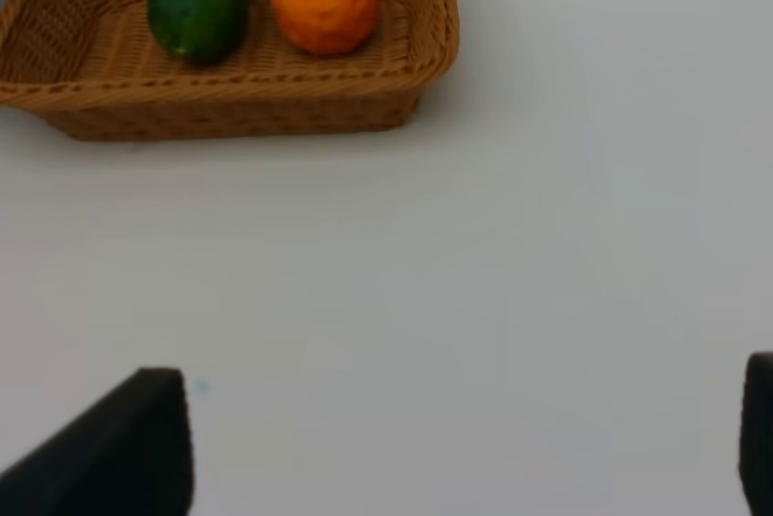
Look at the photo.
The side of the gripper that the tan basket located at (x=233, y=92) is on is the left.
